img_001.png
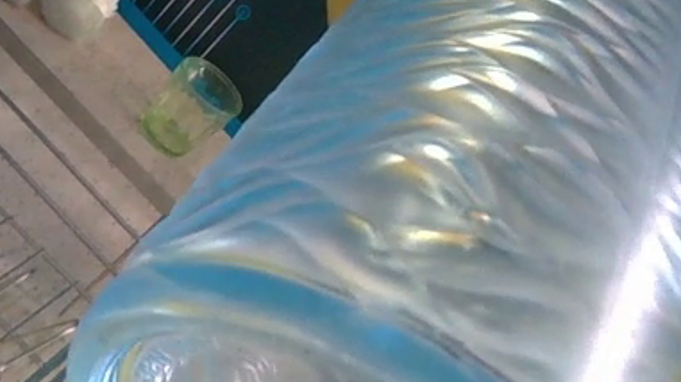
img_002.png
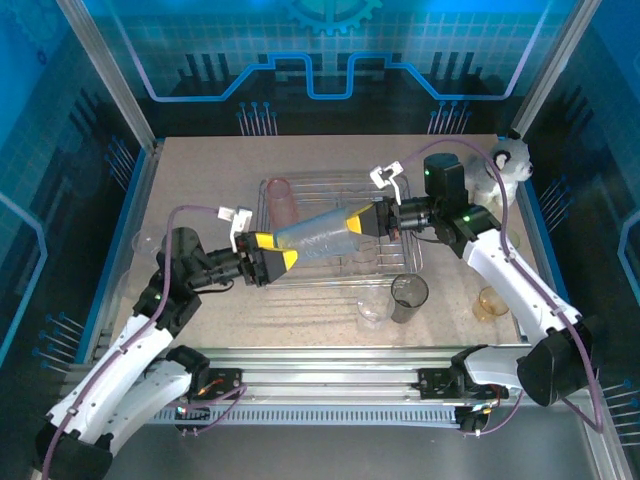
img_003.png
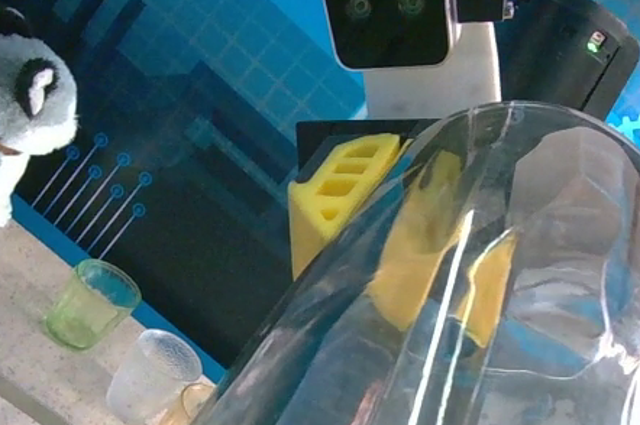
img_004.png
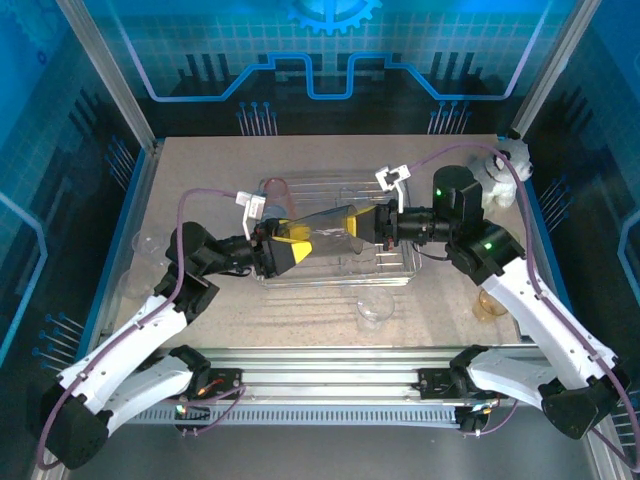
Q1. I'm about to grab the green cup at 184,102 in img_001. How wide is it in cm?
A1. Approximately 6.2 centimeters

